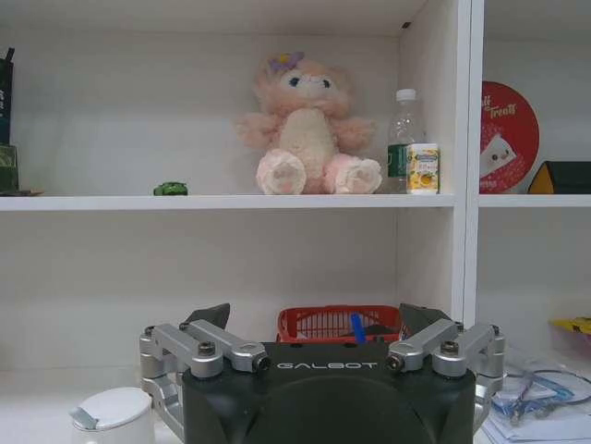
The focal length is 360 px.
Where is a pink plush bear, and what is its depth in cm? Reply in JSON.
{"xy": [307, 129], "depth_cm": 62.5}
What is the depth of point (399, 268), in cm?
76.0
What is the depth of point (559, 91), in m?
0.778
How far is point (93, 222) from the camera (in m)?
0.730
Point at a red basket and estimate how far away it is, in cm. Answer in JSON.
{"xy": [340, 323], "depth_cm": 76.7}
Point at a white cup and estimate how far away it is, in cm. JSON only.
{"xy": [113, 414], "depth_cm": 41.6}
